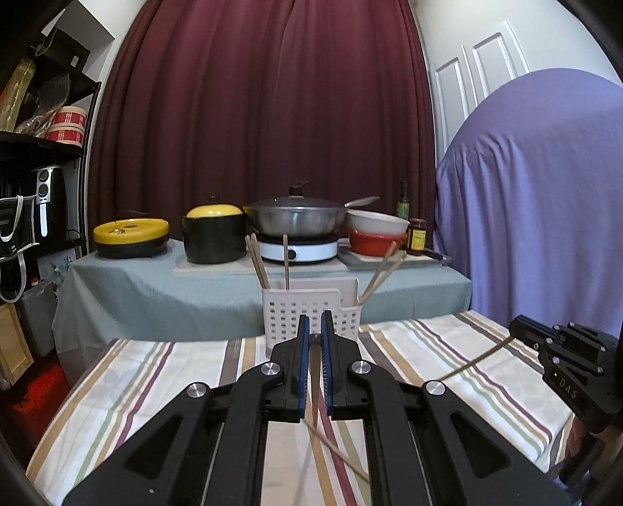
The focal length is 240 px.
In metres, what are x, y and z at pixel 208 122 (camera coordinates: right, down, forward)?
(-0.487, -0.642, 0.878)

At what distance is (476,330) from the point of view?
1.664ft

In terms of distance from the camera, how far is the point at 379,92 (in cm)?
98.0

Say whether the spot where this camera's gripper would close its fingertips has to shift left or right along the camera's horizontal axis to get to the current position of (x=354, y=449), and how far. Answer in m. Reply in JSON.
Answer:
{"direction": "right", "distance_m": 0.051}

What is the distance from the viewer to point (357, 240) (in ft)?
2.504

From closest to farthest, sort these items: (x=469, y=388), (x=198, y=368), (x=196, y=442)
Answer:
1. (x=196, y=442)
2. (x=469, y=388)
3. (x=198, y=368)

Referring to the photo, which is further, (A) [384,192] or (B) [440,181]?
(A) [384,192]

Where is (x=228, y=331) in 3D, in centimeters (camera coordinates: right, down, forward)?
(-21.5, 17.4, 55.4)

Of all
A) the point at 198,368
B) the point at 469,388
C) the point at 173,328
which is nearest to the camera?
the point at 469,388

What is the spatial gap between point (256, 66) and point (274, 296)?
3.669 ft

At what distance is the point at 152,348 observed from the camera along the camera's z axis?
0.411 meters

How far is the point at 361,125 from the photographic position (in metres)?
1.002

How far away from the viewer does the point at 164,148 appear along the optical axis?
2.775 ft

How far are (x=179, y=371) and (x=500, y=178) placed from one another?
106.3 centimetres

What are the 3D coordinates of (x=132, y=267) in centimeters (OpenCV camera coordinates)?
(-50.7, 1.6, 52.7)

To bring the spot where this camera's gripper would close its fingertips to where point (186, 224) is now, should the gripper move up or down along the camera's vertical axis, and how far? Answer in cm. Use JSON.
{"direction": "up", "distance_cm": 14.8}

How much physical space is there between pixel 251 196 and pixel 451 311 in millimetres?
948

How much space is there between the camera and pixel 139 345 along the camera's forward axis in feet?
1.334

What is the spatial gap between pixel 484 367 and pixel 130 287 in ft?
2.856

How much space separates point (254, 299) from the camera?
1.872 feet

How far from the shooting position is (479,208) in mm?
743

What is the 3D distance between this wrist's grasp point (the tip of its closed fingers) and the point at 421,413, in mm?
86

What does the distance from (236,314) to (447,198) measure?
3.172ft

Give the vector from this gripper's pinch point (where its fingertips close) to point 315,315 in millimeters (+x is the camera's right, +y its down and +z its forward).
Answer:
(2, 59, 290)

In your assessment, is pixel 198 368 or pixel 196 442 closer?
pixel 196 442

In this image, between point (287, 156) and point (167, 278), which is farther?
point (287, 156)

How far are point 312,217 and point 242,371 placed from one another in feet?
1.336
